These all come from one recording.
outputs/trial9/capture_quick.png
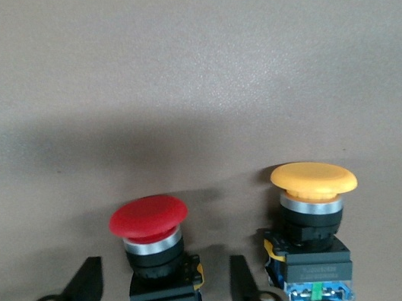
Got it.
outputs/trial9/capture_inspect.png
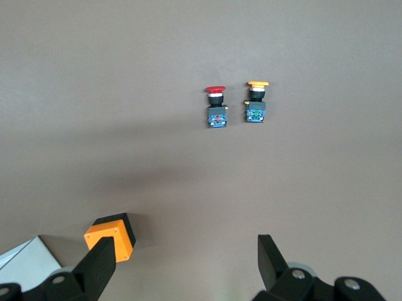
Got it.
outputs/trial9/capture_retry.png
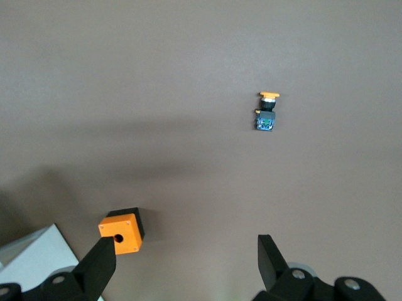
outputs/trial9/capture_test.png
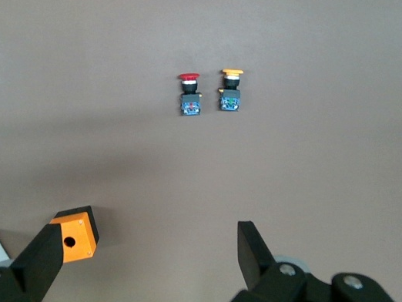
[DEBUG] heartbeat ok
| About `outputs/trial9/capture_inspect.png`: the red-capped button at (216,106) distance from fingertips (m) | 0.34 |
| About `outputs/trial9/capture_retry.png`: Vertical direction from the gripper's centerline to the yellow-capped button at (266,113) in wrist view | up |
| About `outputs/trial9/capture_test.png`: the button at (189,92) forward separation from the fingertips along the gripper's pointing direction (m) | 0.41 |
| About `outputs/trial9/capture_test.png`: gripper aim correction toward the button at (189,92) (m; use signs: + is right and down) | (0.05, -0.06) |
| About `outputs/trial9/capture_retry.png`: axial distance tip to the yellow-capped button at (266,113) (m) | 0.34 |
